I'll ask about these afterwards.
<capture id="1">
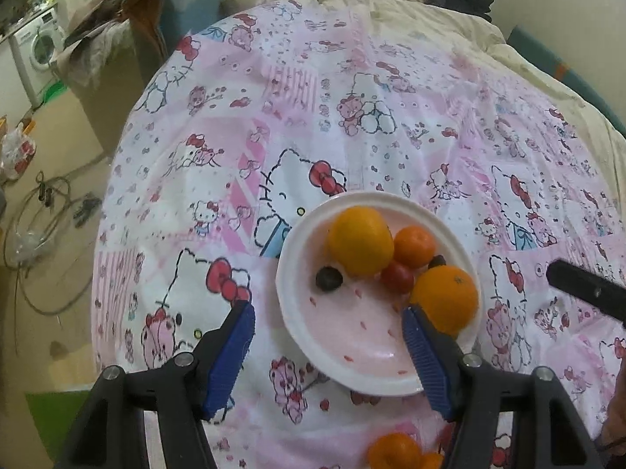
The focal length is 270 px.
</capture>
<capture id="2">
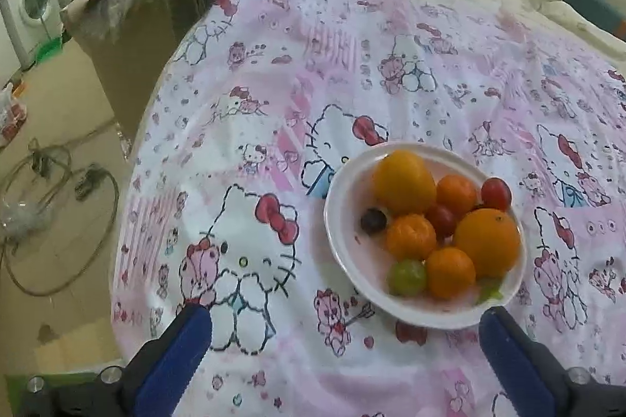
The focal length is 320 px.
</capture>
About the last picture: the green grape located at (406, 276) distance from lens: 9.6 inches
